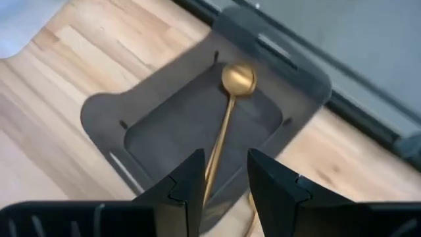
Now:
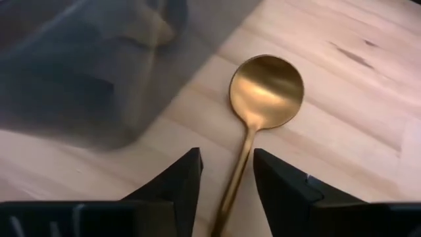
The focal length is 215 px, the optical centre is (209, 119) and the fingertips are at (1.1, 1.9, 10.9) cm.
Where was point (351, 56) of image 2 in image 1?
[322, 177]
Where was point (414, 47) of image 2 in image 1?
[362, 176]
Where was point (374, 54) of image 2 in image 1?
[337, 177]
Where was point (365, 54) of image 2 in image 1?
[332, 176]
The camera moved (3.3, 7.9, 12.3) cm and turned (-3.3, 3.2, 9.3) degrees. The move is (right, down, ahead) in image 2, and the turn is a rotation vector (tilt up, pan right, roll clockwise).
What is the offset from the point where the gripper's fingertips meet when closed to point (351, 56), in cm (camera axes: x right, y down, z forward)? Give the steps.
Match in image 1: (322, 177)
Lens distortion: small
With the camera's turn undone = (322, 177) rotated by (3.3, -3.2, -9.3) degrees = (313, 145)
Disparity in y = 145 - 56 = 89 px
Pixels from centre = 145 - 119 = 26 px
Depth = (focal length × move down - pixels from centre × move ahead) / disparity = (215 × 7.9 - 26 × 12.3) / 89 = (1698.5 - 319.8) / 89 = 1378.7 / 89 = 15.5 cm
Right of the camera ≈ 10.4 cm
Down from the camera ≈ -4.6 cm
Offset = (right, down, depth) - fingertips = (10.4, -4.6, 15.5) - (1.1, 1.9, 10.9) = (9.3, -6.5, 4.6) cm
Between the fingers? no
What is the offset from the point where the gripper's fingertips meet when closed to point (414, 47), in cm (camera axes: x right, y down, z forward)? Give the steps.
Match in image 1: (362, 176)
Lens distortion: small
With the camera's turn undone = (362, 176) rotated by (3.3, -3.2, -9.3) degrees = (349, 138)
Disparity in y = 138 - 47 = 91 px
Pixels from centre = 138 - 119 = 19 px
Depth = (focal length × move down - pixels from centre × move ahead) / disparity = (215 × 7.9 - 19 × 12.3) / 91 = (1698.5 - 233.7) / 91 = 1464.8 / 91 = 16.1 cm
Right of the camera ≈ 15.5 cm
Down from the camera ≈ -5.5 cm
Offset = (right, down, depth) - fingertips = (15.5, -5.5, 16.1) - (1.1, 1.9, 10.9) = (14.4, -7.4, 5.2) cm
Between the fingers? no
